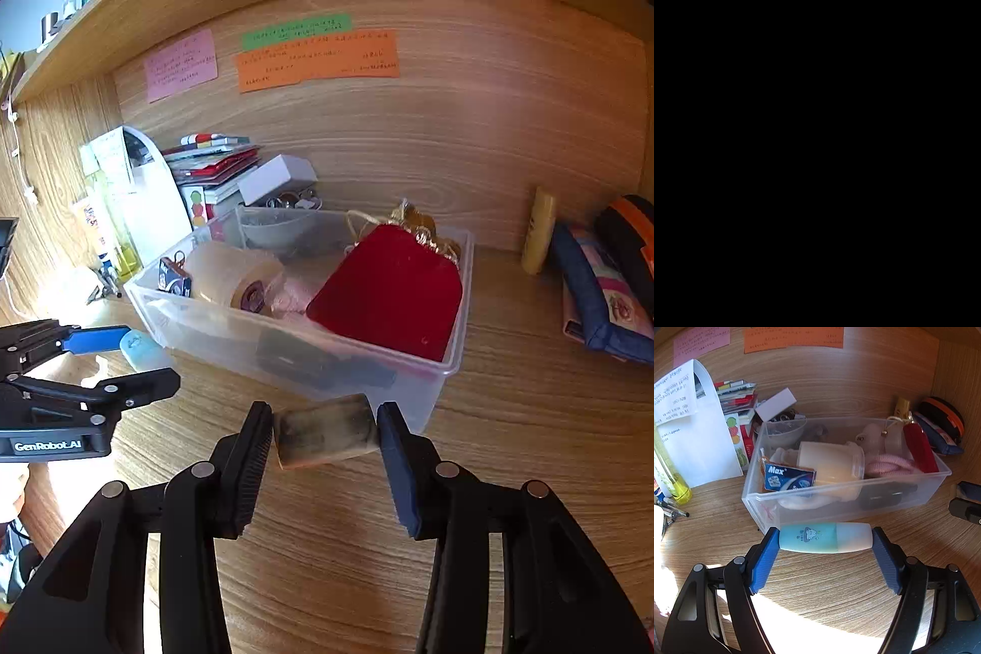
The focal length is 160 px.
Estimate the distance from the camera to the spot at pixel (947,483). Use centimeters. Digits only.
24.4

Of the spot at pixel (727,531) and the spot at pixel (893,457), which is a longer way from the camera?
spot at pixel (727,531)

Which is more close to camera, the spot at pixel (917,430) or the spot at pixel (945,432)?
spot at pixel (917,430)

Straight-line distance, the spot at pixel (727,531) to the spot at pixel (784,575), in centimeters? Digits only.
10.1

Looking at this photo, what's the depth of the spot at pixel (784,575), in centimeters? Digits only.
15.0

